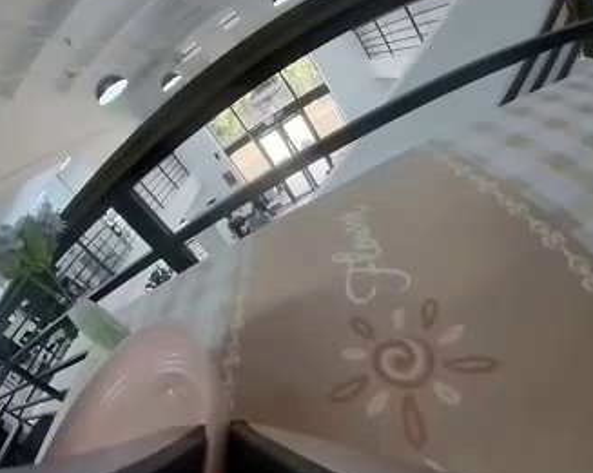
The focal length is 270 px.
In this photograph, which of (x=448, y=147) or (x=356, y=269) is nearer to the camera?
(x=356, y=269)

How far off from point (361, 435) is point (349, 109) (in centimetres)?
833.8

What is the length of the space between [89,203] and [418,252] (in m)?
0.634

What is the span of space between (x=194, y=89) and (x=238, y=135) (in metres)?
7.920

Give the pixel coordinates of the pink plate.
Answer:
(135, 385)

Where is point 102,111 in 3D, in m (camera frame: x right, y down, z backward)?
(-3.898, -2.899, -4.807)

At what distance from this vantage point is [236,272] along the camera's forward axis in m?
0.402

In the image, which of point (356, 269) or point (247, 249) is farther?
point (247, 249)

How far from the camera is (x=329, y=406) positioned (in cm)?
18.0

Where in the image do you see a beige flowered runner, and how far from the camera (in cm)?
[452,339], 18.2 cm

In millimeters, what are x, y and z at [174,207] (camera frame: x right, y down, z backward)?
(-2815, -768, -6102)

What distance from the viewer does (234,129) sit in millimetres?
7661

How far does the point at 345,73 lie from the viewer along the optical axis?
7.118m

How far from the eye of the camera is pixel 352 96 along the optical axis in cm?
743.3

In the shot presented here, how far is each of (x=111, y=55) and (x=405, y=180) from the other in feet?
20.458

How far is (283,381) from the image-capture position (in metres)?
0.214

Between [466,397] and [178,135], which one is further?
[178,135]

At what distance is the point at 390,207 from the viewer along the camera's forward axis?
0.344m

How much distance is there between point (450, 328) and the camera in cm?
19.0
